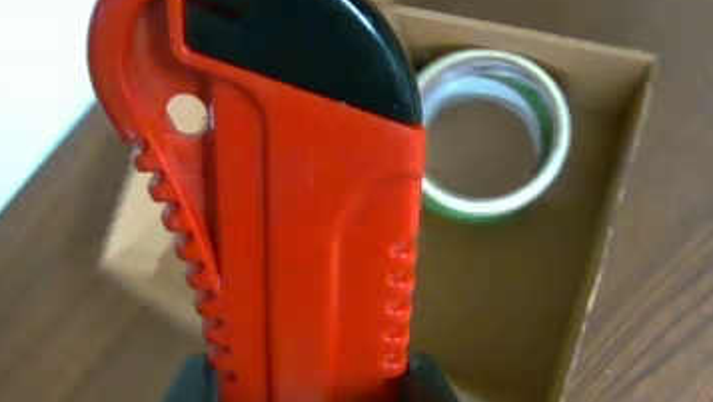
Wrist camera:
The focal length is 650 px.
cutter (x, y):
x=284, y=197
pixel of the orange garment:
orange garment not visible
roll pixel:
x=484, y=135
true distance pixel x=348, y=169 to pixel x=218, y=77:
0.02 metres
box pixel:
x=598, y=255
